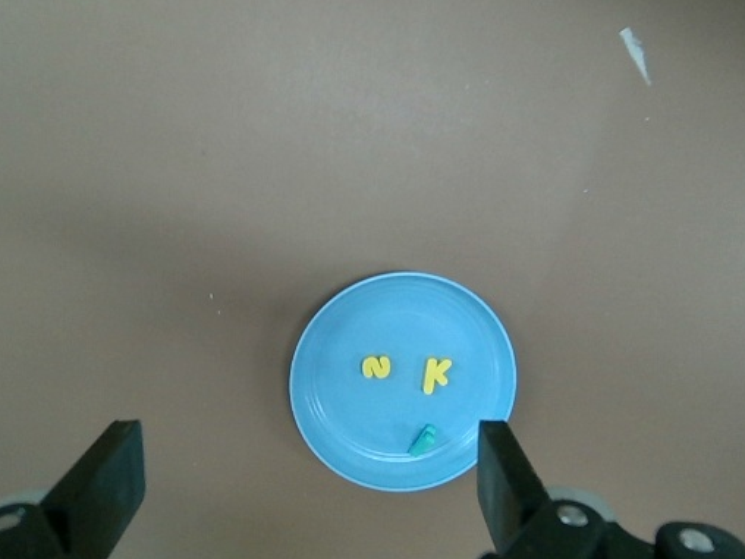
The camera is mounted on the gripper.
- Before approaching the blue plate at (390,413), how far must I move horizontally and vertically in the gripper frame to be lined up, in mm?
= right 49 / down 146
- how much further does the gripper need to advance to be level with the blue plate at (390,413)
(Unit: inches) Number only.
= 13.4
